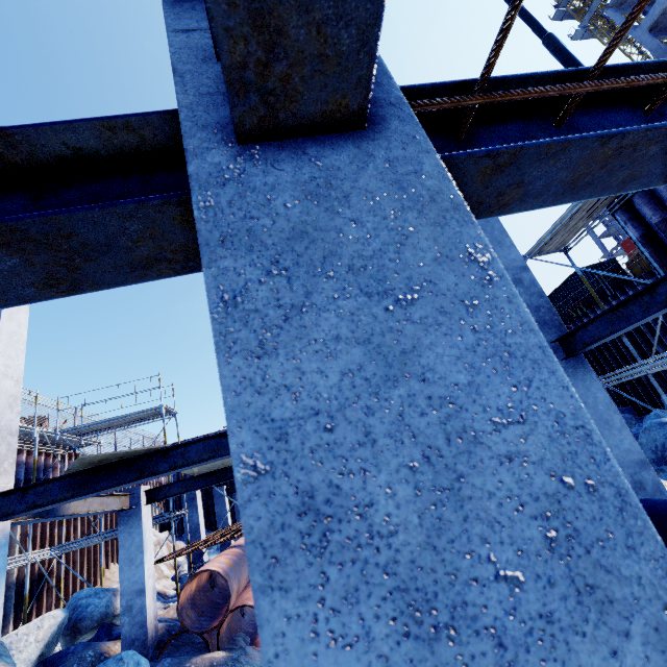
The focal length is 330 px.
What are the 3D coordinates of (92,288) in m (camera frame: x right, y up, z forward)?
(-0.80, 0.15, 1.10)

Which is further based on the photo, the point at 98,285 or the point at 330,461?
the point at 98,285

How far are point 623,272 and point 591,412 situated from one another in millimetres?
19397

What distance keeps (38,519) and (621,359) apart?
77.5ft

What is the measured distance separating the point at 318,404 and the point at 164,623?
12.5 metres

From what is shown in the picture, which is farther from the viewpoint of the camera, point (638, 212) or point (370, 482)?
point (638, 212)

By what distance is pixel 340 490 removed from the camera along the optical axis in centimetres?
51

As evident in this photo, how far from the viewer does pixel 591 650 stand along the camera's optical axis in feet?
1.47

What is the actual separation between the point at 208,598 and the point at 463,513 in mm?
12506

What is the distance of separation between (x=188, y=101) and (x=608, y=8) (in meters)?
45.1

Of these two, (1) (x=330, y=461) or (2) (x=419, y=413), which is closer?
(1) (x=330, y=461)

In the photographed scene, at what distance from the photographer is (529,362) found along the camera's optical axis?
62 centimetres

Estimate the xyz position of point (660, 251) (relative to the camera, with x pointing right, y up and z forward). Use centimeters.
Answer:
(791, 198, 807)

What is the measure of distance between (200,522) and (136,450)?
10623 millimetres

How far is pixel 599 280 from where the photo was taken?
18.1 metres

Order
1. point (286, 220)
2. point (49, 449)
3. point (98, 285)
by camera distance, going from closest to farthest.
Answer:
point (286, 220) < point (98, 285) < point (49, 449)

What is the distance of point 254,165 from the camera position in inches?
30.9

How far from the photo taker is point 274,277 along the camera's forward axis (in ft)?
2.16

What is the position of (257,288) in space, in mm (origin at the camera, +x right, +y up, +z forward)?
(-146, 88, 646)

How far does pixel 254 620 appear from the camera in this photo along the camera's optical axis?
10875 millimetres

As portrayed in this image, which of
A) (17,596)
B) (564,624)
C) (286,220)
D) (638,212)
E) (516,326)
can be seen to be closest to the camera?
(564,624)

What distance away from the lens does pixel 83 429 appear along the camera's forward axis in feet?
44.2

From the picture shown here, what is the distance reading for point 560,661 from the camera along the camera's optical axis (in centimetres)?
44
